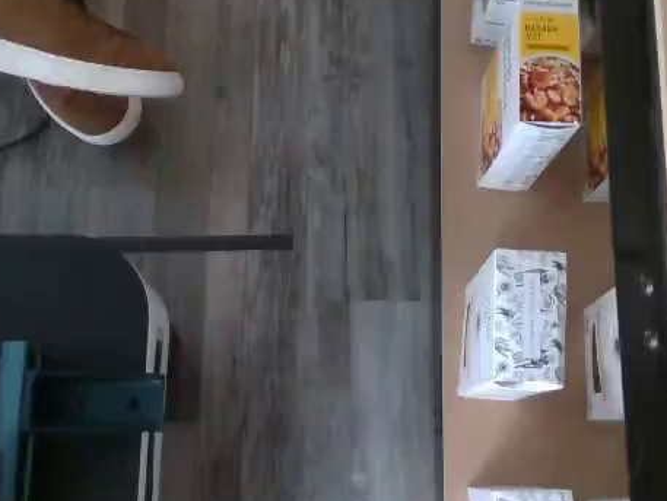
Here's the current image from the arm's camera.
- the surface at 209,289 distance from viewpoint (millimeters): 1037
- camera depth of the surface at 558,342 (millimeters): 847
- camera depth of the surface at 391,457 (millimeters): 994
- the surface at 231,434 depth value (millimeters): 1003
